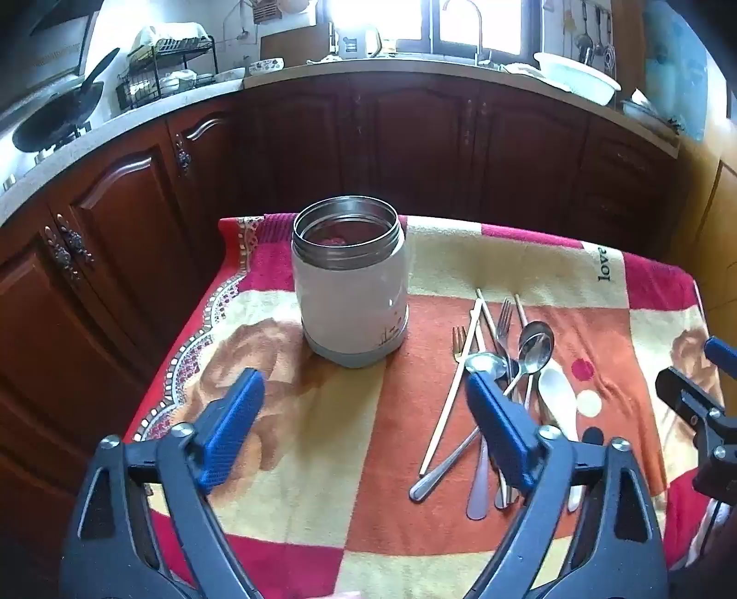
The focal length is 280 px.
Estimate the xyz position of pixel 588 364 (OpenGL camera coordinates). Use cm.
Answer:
(25.5, -7.1, -24.3)

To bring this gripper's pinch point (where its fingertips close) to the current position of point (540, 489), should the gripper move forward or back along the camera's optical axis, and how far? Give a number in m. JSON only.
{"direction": "back", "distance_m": 0.084}

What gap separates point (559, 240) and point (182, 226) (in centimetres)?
89.5

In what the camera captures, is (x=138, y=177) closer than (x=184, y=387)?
No

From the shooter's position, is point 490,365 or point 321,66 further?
point 321,66

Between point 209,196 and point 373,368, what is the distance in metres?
0.836

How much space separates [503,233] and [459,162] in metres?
0.676

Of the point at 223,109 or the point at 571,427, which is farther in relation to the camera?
the point at 223,109

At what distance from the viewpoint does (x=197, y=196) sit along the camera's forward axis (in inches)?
28.51

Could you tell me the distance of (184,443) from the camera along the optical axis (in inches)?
2.41

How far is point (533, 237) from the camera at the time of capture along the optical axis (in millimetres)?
320

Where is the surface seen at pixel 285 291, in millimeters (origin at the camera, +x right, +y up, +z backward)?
(-95, 12, -333)

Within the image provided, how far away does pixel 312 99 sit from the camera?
0.776 meters

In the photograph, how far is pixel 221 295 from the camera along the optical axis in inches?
13.81

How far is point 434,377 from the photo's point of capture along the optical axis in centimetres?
25.5

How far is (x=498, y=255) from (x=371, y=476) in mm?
283

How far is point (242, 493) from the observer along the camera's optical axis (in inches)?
7.01

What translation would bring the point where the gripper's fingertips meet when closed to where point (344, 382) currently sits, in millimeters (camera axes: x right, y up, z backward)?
(-18, -39, -124)

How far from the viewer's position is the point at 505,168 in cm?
82.3

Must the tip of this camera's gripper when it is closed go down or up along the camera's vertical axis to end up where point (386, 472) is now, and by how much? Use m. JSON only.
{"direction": "down", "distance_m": 0.100}

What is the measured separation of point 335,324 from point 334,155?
889 mm

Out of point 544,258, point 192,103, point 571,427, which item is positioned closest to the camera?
point 571,427

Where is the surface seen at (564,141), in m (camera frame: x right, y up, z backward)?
(0.683, 0.548, -0.677)

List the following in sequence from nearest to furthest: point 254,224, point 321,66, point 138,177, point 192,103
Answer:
point 254,224, point 138,177, point 192,103, point 321,66

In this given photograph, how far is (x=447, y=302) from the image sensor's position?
1.039 feet

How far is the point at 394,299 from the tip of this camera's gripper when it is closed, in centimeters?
11.0

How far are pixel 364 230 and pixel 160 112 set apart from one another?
2.316 ft
